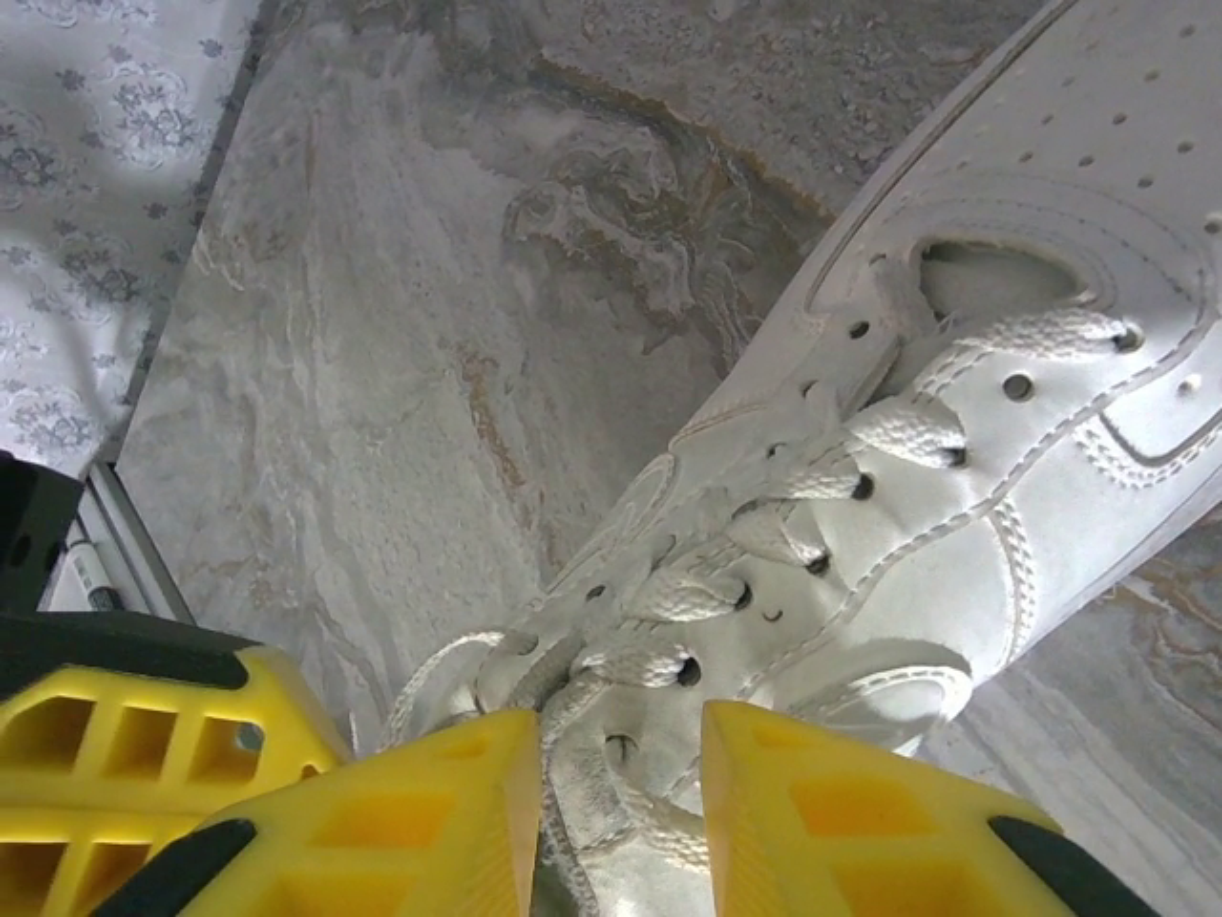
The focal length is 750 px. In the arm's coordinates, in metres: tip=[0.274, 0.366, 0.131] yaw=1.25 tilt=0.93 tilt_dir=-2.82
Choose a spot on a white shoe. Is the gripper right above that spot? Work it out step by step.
White shoe: pixel (965, 428)
Where the gripper would land: (681, 732)
Offset right in the image ≈ 0.037 m
Offset up in the image ≈ 0.042 m
Image right, in the arm's axes = (cos(yaw), sin(yaw)) = (cos(1.25), sin(1.25)) = (0.315, 0.949)
Image up, in the arm's axes = (-sin(yaw), cos(yaw)) = (-0.949, 0.315)
Move = offset right * image right + offset up * image up = 0.037 * (0.315, 0.949) + 0.042 * (-0.949, 0.315) = (-0.028, 0.048) m
Target = tip + move = (0.274, 0.366) + (-0.028, 0.048) = (0.246, 0.414) m
Distance to move = sqrt((-0.028)^2 + 0.048^2) = 0.056 m
Lined up (within 0.02 m)? 0.056 >= 0.02, so no
